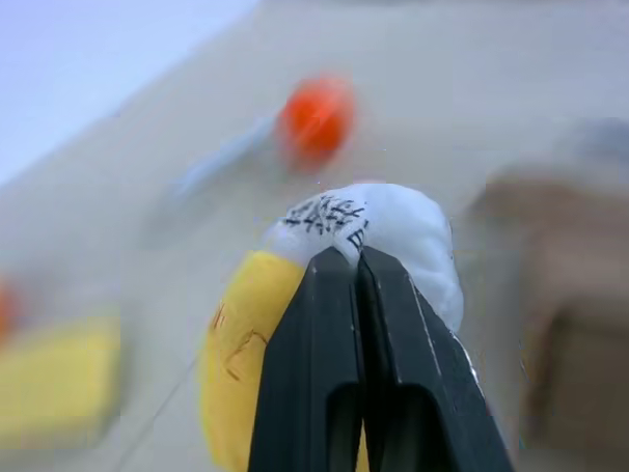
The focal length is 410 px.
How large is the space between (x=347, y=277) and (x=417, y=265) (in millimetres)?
39

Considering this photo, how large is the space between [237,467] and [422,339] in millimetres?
60

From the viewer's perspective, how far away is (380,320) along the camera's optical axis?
67mm

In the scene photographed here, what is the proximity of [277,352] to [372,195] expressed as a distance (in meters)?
0.06

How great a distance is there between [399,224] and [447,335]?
1.89 inches

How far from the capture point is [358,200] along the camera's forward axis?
0.366 ft

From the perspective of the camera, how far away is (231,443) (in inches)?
3.75

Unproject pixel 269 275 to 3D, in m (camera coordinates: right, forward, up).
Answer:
(-0.012, 0.105, -0.010)

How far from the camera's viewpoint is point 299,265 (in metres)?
0.10

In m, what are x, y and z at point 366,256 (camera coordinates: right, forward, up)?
(0.011, 0.086, -0.004)

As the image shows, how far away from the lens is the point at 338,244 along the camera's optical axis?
96 millimetres

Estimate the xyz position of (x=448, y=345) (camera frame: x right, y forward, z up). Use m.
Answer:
(0.021, 0.063, -0.017)

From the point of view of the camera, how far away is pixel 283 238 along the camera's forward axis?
4.35 inches

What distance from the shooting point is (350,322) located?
0.07 m

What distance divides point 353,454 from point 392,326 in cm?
2.1

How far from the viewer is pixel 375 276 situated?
75 millimetres

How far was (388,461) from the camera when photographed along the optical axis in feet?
0.21

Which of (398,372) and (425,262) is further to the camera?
(425,262)

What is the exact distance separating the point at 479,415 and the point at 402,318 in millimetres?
17
